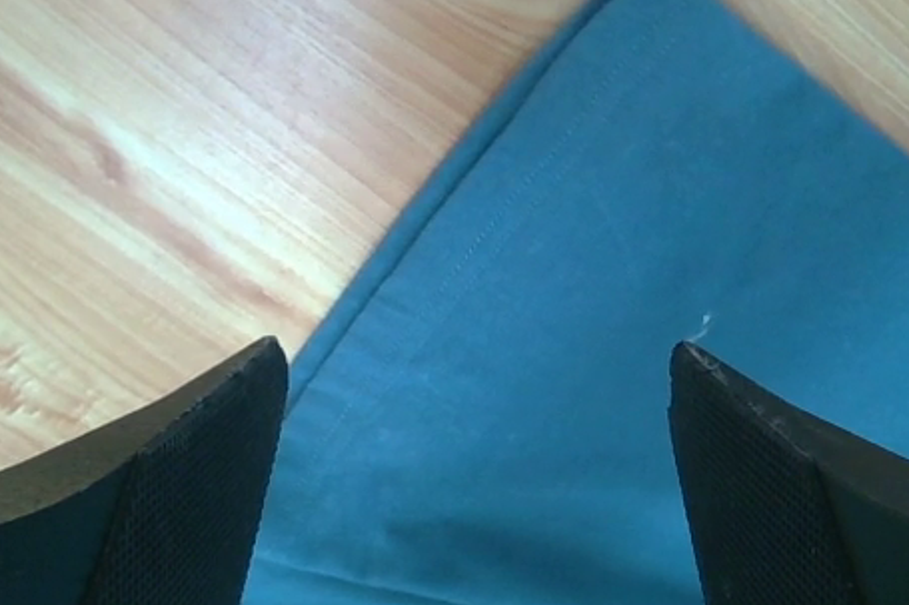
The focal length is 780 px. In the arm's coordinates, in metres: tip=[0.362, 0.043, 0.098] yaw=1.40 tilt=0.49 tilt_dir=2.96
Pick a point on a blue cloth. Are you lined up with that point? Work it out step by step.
Blue cloth: at (474, 562)
Where the gripper would land: (476, 225)
Error right in the picture ~ 0.000 m
Error up in the picture ~ -0.127 m
Picture right, in the arm's axes = (cos(yaw), sin(yaw)) = (cos(1.40), sin(1.40)) = (0.170, 0.985)
Picture up, in the arm's axes = (-sin(yaw), cos(yaw)) = (-0.985, 0.170)
Move = error right * picture right + error up * picture up = 0.000 * (0.170, 0.985) + (-0.127) * (-0.985, 0.170) = (0.125, -0.022) m
Target = tip + move = (0.362, 0.043) + (0.125, -0.022) = (0.487, 0.021) m
Length of the move = sqrt(0.125**2 + (-0.022)**2) = 0.127 m
Lined up (within 0.02 m)? 0.127 >= 0.02, so no
